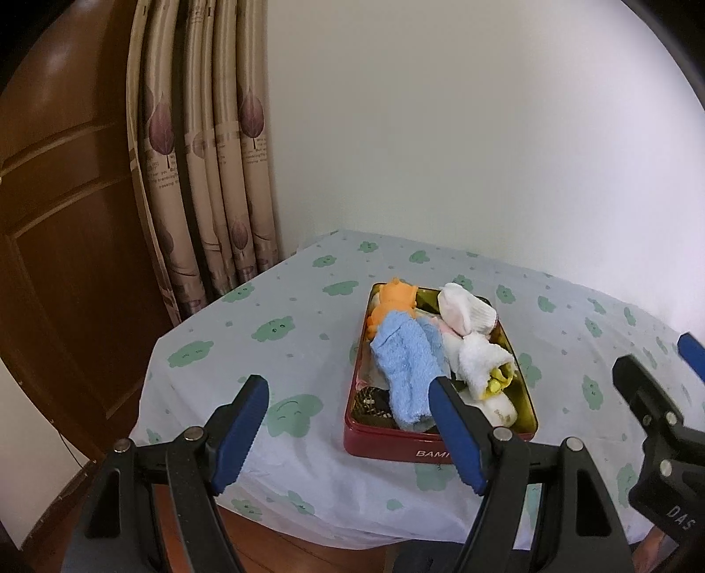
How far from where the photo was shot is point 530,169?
451mm

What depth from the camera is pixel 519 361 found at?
320 millimetres

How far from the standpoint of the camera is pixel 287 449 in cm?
22.0

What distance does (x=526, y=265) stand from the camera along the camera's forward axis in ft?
1.854

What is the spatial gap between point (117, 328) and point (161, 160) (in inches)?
19.13

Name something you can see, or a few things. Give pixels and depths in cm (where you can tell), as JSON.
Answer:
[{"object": "blue fluffy sock", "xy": [406, 366], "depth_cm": 24.1}, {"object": "red tin tray", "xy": [388, 445], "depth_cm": 19.8}, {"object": "white rolled sock", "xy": [467, 309], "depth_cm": 30.4}, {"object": "table", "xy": [282, 353], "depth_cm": 33.0}, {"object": "brown wooden door", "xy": [57, 221]}]

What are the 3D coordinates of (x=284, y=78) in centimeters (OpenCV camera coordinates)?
(-18.9, -66.6, 57.5)

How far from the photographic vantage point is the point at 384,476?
0.198 m

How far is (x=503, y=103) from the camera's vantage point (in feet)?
1.305

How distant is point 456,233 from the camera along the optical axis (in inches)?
24.41

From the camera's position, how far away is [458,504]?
16.8 cm

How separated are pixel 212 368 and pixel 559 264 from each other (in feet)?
2.443

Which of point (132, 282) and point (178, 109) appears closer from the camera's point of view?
point (178, 109)

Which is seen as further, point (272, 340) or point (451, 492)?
point (272, 340)

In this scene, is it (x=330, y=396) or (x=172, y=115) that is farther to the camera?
(x=172, y=115)

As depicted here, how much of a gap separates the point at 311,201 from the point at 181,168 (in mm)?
398

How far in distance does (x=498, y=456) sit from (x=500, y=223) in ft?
2.063

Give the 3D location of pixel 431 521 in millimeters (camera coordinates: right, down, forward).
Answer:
(67, 176, 161)
